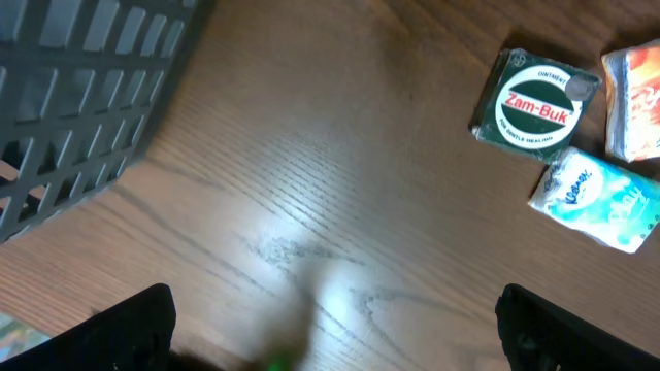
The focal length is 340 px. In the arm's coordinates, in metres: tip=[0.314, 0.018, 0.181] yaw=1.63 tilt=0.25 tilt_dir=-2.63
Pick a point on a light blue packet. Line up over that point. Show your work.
Light blue packet: at (594, 196)
Going straight down, the gripper lands at: (356, 173)
Offset right in the picture ≈ 0.169 m
Offset up in the picture ≈ -0.004 m
Picture right, in the arm's axes = (cos(yaw), sin(yaw)) = (cos(1.63), sin(1.63)) = (-0.059, 0.998)
Picture up, in the arm's axes = (-sin(yaw), cos(yaw)) = (-0.998, -0.059)
Move = offset right × picture right + offset up × picture up = 0.169 × (-0.059, 0.998) + (-0.004) × (-0.998, -0.059) = (-0.006, 0.169) m
New position = tip + move = (0.314, 0.018) + (-0.006, 0.169) = (0.308, 0.187) m
Distance to move = √((-0.006)² + 0.169²) = 0.169 m
Lined up before the move (within 0.02 m)? 0.169 ≥ 0.02, so no
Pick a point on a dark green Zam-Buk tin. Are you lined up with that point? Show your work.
Dark green Zam-Buk tin: at (539, 92)
Going straight down, the gripper lands at: (356, 173)
Offset right in the picture ≈ 0.124 m
Offset up in the picture ≈ 0.066 m
Picture right, in the arm's axes = (cos(yaw), sin(yaw)) = (cos(1.63), sin(1.63)) = (-0.059, 0.998)
Picture up, in the arm's axes = (-sin(yaw), cos(yaw)) = (-0.998, -0.059)
Move = offset right × picture right + offset up × picture up = 0.124 × (-0.059, 0.998) + 0.066 × (-0.998, -0.059) = (-0.073, 0.120) m
New position = tip + move = (0.314, 0.018) + (-0.073, 0.120) = (0.241, 0.138) m
Distance to move = √((-0.073)² + 0.120²) = 0.140 m
Lined up (within 0.02 m)? 0.140 ≥ 0.02, so no
